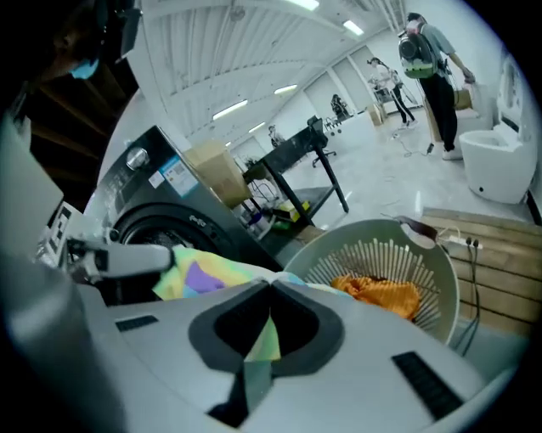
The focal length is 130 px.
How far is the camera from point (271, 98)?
11.775 ft

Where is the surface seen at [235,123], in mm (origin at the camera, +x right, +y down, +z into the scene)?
(-1270, -3327, 3913)

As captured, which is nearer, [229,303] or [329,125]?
[229,303]

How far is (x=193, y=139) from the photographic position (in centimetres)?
322.0

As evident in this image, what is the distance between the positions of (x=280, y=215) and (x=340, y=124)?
2715 mm

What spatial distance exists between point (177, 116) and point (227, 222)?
328.5 centimetres

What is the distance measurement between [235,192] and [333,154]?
2788 millimetres

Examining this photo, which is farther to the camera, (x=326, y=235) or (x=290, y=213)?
(x=290, y=213)

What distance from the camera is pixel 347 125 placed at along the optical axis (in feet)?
6.900

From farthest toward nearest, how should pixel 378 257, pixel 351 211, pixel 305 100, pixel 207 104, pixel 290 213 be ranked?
pixel 305 100
pixel 207 104
pixel 351 211
pixel 290 213
pixel 378 257

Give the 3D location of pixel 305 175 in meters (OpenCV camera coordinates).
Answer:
(0.798, -0.961, 2.840)

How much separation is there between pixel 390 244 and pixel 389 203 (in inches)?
39.77

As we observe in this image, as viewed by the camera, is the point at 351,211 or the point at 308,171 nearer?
the point at 351,211

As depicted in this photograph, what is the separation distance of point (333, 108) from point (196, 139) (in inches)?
172.07

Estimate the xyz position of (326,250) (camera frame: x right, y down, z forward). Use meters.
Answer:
(0.152, 0.092, 0.326)

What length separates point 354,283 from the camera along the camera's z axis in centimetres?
35.8

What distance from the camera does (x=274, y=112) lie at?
427.3cm

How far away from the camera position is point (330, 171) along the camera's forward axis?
953 mm

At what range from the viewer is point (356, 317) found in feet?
0.149

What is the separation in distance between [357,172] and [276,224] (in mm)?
1423

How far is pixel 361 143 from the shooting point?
2.156 m

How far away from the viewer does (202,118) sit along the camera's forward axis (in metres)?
2.705

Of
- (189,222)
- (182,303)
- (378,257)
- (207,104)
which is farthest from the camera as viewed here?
(207,104)
